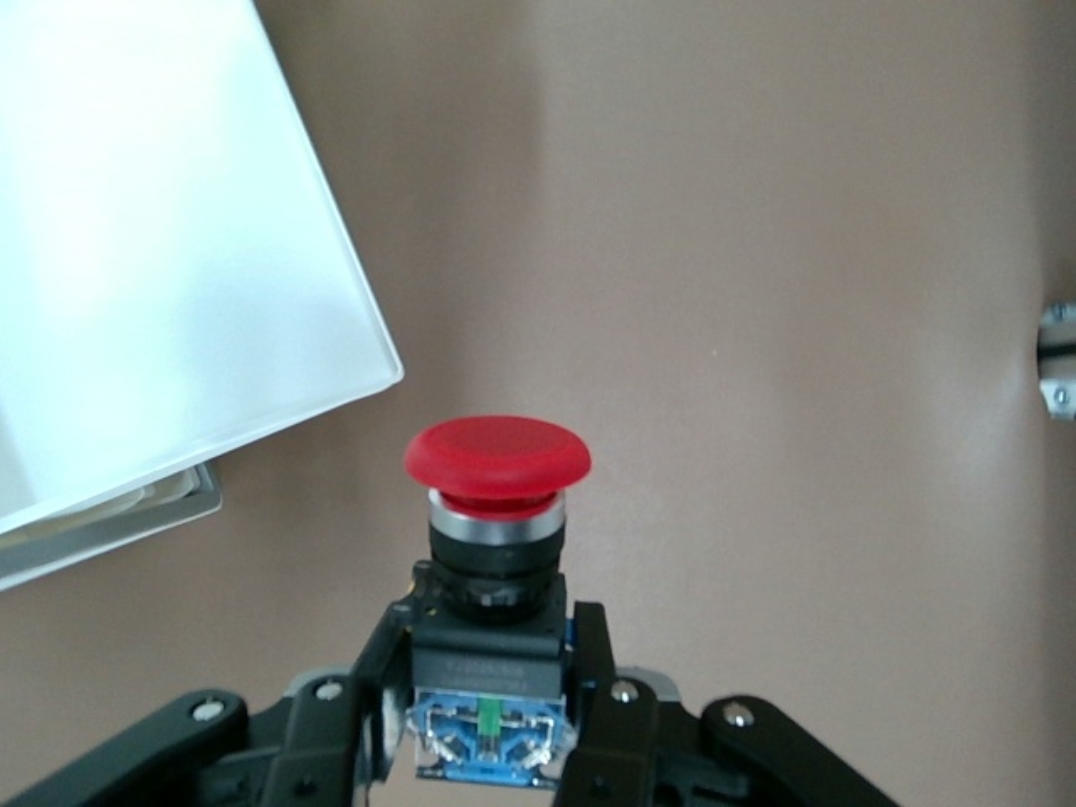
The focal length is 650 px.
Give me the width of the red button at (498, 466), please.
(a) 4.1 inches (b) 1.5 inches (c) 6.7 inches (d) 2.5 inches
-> b
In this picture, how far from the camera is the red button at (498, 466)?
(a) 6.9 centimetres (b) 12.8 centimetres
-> b
